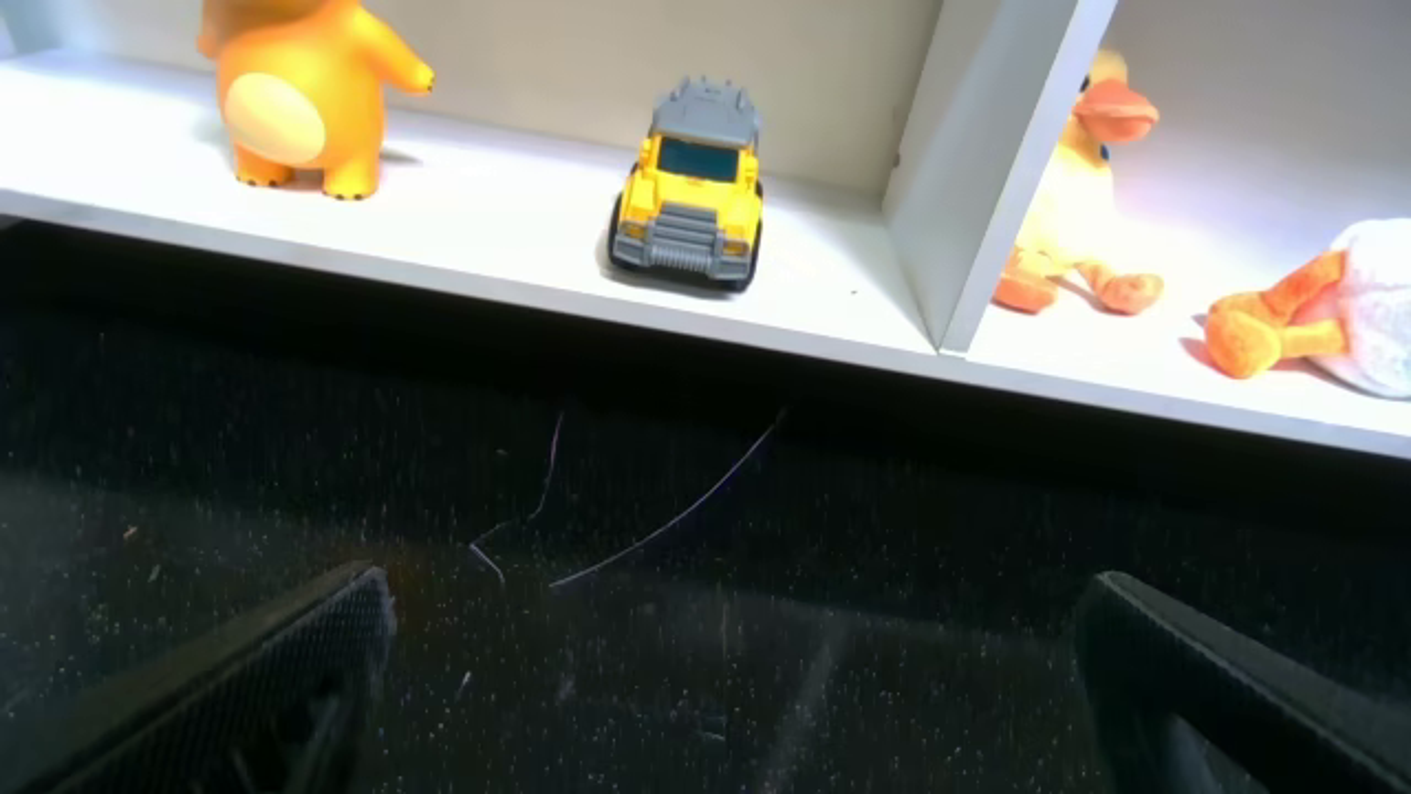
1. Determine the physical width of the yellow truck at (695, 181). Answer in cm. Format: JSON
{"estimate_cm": 5.3}
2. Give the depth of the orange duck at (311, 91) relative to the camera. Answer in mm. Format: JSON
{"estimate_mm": 298}
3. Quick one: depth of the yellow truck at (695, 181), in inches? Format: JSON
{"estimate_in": 11.2}
